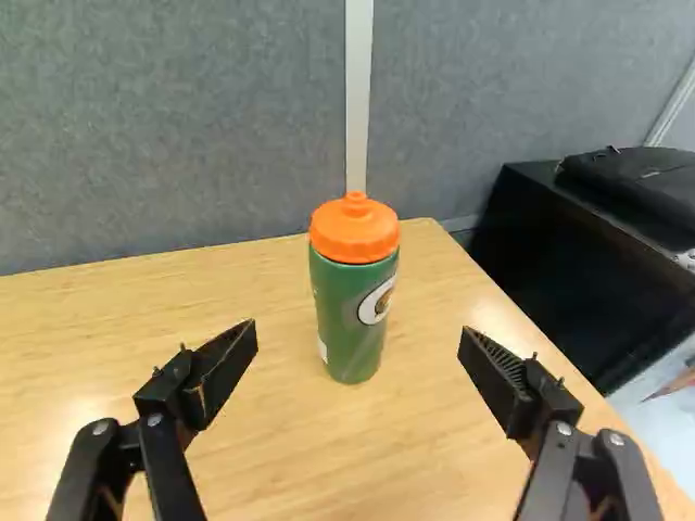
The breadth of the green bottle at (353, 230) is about 2.6 inches.
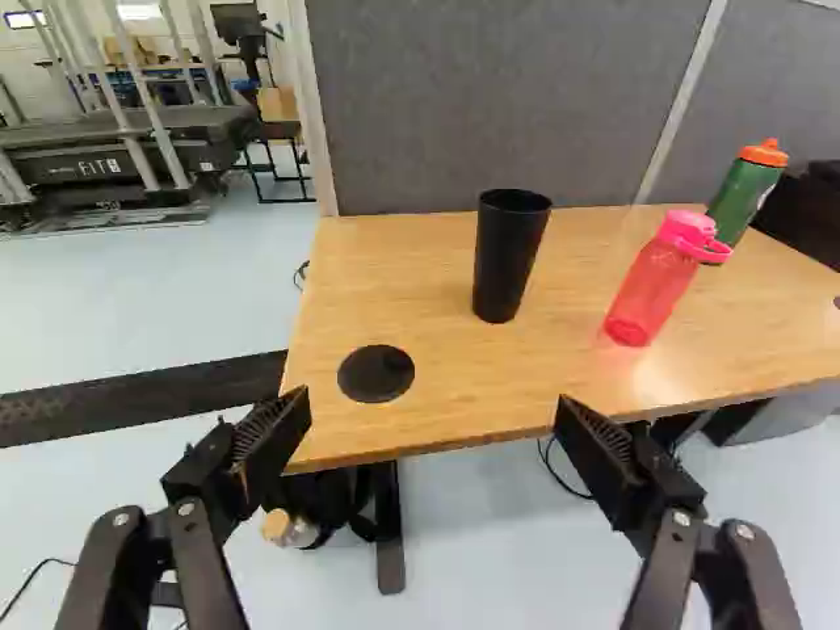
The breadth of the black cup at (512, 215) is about 2.8 inches.
